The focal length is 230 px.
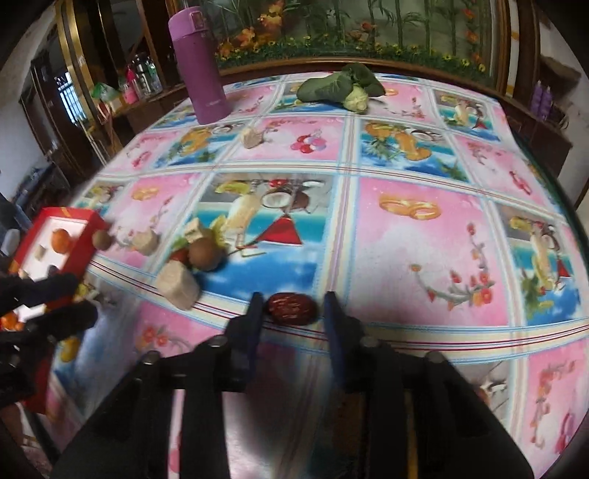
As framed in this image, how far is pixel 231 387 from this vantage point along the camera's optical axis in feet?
0.212

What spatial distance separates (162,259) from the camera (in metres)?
0.166

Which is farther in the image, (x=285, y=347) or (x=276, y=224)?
(x=276, y=224)

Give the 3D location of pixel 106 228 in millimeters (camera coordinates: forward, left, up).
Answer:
(203, 220, 17)

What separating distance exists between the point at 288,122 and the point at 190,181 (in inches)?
6.26

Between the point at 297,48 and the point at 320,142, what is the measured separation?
3.582 feet

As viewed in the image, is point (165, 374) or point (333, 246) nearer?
point (165, 374)

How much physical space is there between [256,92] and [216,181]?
0.985ft

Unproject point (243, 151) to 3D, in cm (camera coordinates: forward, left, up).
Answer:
(24.9, 5.7, 10.8)

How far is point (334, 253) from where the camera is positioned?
0.485 ft

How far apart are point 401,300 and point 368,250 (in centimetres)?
4.1

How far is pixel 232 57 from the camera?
0.933m

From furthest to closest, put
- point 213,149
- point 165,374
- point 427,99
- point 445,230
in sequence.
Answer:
1. point 427,99
2. point 213,149
3. point 445,230
4. point 165,374

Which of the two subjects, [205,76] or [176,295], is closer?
[176,295]

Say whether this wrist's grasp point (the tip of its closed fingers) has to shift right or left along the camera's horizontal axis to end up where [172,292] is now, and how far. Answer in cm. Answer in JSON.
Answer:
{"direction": "left", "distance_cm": 7.2}

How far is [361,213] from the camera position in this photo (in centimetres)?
16.5

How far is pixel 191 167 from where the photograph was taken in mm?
248

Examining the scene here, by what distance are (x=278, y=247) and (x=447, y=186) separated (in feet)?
0.550

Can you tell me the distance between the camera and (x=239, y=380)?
0.065m

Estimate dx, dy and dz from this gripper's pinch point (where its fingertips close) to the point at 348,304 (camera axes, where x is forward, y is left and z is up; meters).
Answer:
(-0.004, -0.032, 0.001)

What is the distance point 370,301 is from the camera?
12.4 centimetres

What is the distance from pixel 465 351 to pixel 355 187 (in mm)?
152

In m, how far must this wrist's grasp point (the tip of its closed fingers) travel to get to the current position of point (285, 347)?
0.025

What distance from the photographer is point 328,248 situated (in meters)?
0.151

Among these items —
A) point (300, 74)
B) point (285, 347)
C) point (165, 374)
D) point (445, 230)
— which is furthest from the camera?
point (300, 74)

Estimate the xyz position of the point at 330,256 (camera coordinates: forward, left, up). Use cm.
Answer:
(14.7, -2.5, -0.9)

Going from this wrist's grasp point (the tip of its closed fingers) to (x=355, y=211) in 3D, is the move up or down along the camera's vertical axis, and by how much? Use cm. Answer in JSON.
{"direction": "up", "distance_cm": 6.0}
